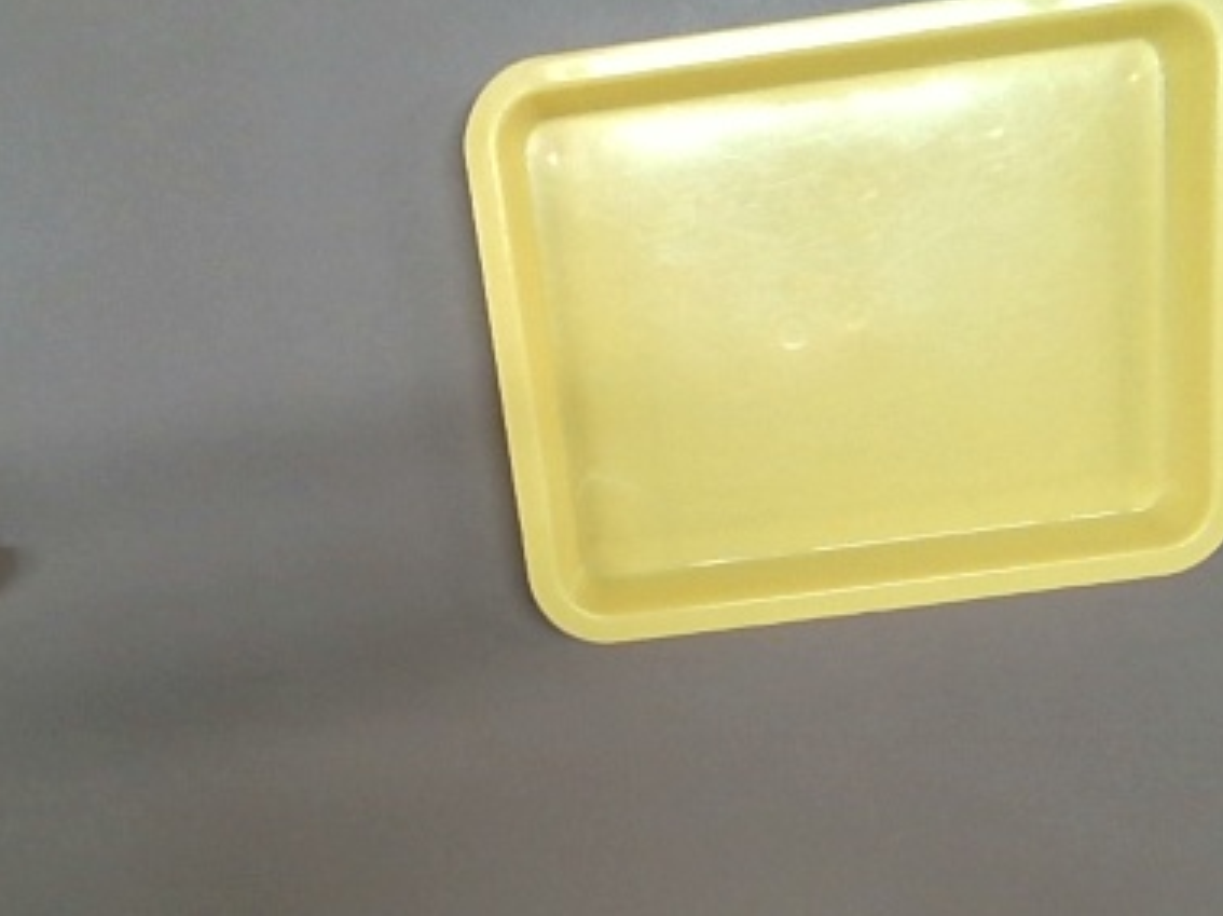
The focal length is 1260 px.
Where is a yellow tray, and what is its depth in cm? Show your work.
Pixel: (868, 299)
Edge pixels: (845, 17), (928, 601)
Apparent span = √((928 - 845)² + (601 - 17)²) = 590 px
Actual span ≈ 26.2 cm
Depth = focal length × actual span / apparent span = 1260 × 26.2 / 590 = 56.0 cm
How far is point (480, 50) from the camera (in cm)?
54.9
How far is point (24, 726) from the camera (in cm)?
64.4
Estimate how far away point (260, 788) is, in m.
0.65
